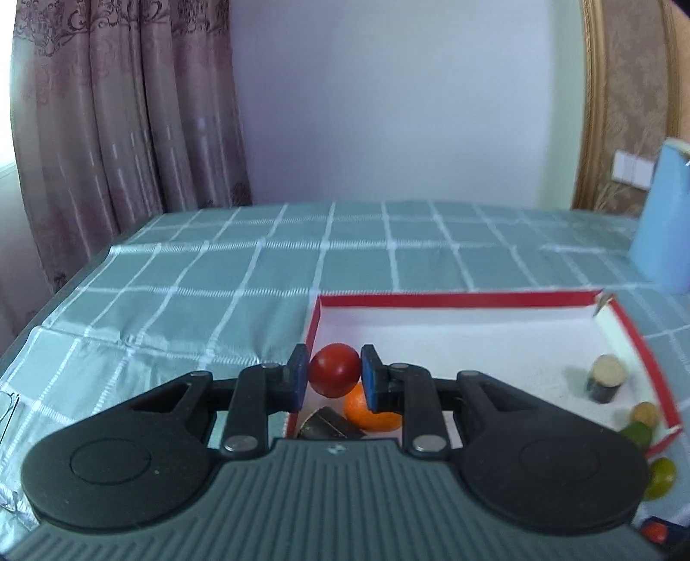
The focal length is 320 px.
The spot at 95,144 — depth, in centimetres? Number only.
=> 58.3
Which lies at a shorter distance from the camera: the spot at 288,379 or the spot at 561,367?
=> spot at 288,379
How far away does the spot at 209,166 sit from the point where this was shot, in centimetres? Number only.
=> 106.4
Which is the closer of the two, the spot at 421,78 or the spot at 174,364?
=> spot at 174,364
